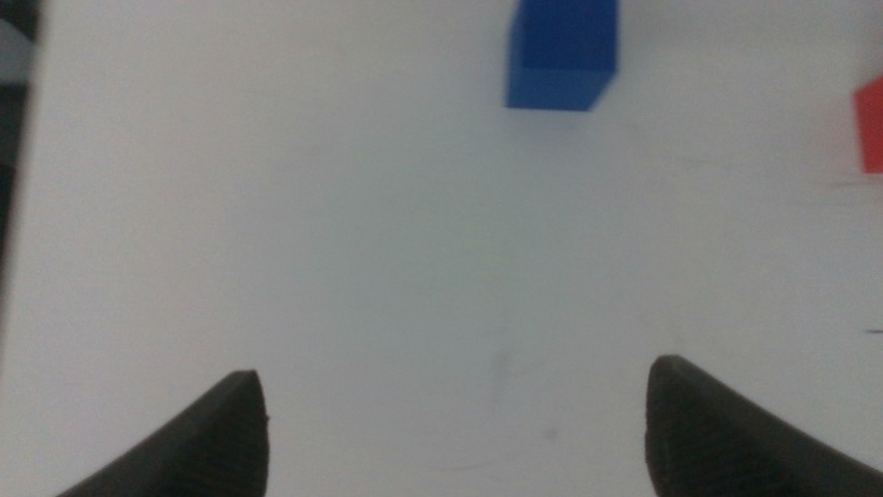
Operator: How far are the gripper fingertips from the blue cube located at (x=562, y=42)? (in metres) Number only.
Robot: 0.237
